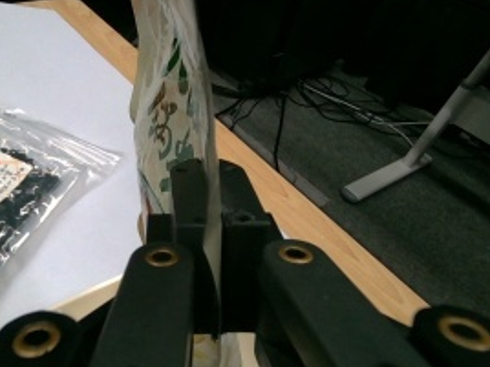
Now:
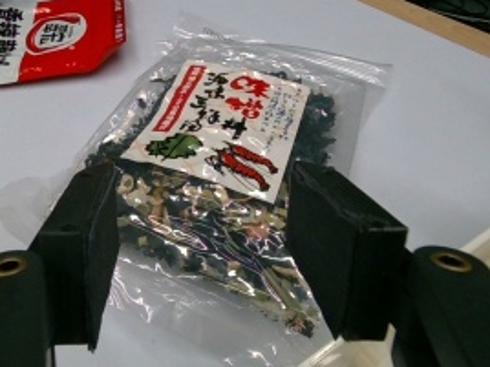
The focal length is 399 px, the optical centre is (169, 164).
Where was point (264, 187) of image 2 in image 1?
out of view
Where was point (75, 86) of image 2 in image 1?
out of view
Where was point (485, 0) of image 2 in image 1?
[348, 85]
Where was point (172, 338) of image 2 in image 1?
out of view
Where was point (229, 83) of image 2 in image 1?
out of view
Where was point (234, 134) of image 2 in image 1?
out of view
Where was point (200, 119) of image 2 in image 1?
out of view
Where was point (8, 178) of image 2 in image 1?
out of view
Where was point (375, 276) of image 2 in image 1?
on the gripper
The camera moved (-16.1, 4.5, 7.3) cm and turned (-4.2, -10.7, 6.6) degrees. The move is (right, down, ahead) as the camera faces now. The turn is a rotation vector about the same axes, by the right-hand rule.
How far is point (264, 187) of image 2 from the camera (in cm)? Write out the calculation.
Same point in image 1: out of view, so can't triangulate
Depth by eye: about 23.2 cm
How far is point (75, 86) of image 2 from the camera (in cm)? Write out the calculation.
Same point in image 1: out of view, so can't triangulate
Depth by eye: about 34.9 cm
